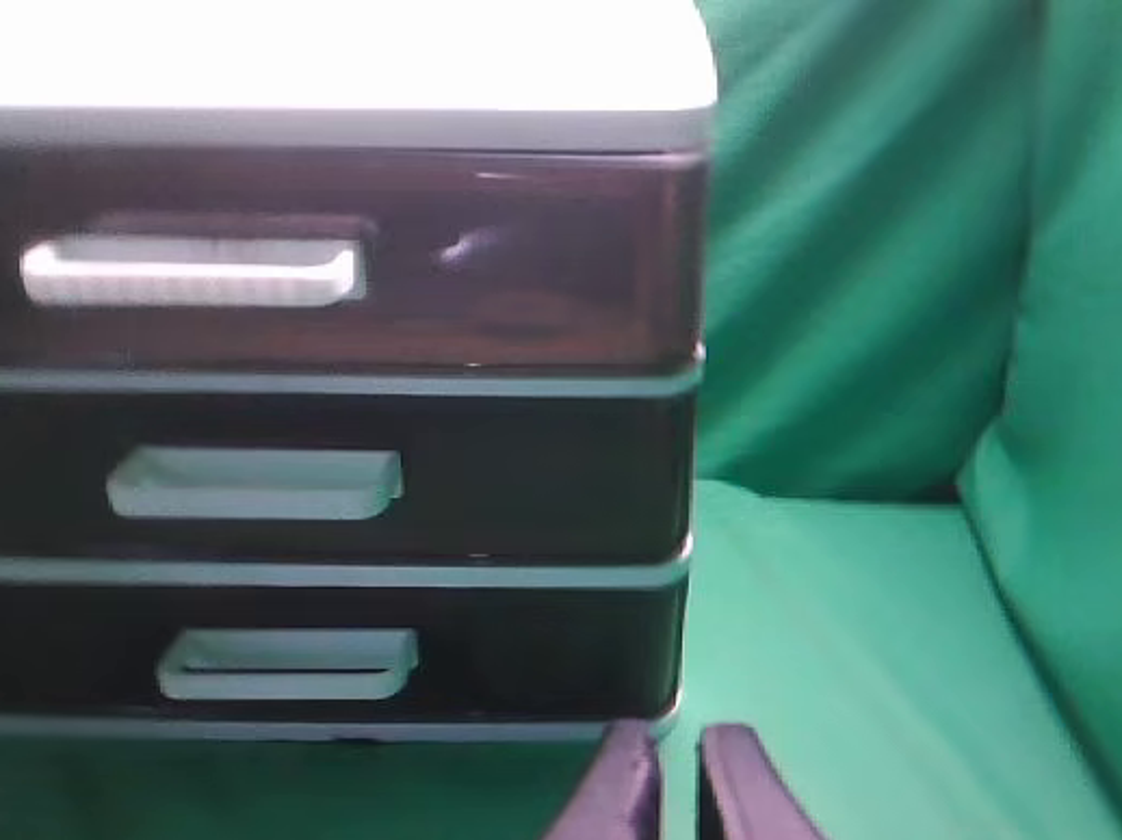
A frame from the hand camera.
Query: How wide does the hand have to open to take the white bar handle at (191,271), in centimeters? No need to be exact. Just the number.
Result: 2
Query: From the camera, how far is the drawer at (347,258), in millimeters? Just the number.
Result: 357
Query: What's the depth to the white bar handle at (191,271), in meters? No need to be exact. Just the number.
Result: 0.35
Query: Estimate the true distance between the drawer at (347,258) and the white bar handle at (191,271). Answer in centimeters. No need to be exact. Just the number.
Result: 5
